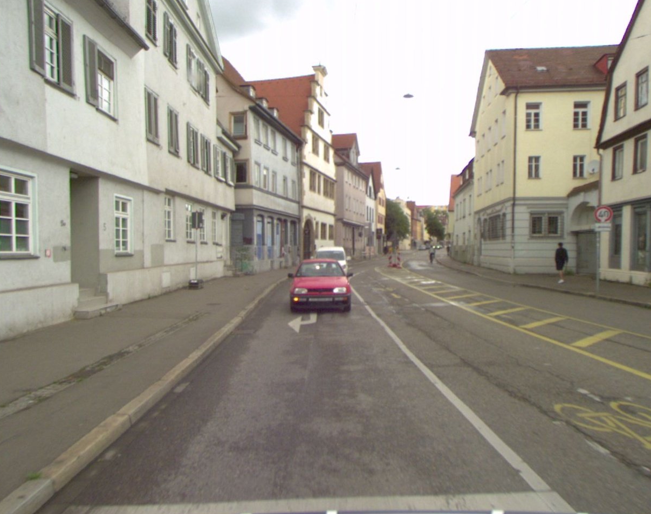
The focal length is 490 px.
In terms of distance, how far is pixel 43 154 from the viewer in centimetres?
991

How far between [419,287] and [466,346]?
13574mm

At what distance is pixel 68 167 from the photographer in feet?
35.2

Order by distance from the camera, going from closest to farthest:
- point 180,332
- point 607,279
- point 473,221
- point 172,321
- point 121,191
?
point 180,332 < point 172,321 < point 121,191 < point 607,279 < point 473,221

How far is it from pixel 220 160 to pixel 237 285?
22.9ft

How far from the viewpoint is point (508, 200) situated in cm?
2937

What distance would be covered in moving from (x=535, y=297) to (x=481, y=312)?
6.32m

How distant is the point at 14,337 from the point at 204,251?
1306 centimetres

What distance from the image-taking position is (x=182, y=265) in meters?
18.8

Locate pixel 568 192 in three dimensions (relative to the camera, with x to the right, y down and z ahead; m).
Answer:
(14.15, -3.72, 28.40)

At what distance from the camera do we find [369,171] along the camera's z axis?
66721 mm

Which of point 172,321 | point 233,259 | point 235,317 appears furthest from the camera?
point 233,259

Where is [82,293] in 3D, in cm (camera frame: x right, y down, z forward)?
(-609, 94, 1239)

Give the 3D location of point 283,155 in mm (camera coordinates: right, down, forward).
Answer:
(-2823, -6839, 33612)

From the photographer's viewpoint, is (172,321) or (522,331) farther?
(172,321)

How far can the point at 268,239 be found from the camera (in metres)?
30.2

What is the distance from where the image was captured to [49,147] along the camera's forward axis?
10.00 meters

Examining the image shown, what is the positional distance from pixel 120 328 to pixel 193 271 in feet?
30.0

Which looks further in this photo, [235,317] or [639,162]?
[639,162]

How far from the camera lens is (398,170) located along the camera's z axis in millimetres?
39908

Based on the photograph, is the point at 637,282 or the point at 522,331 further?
the point at 637,282

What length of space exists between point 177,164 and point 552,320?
13415mm

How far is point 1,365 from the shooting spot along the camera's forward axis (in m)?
7.66
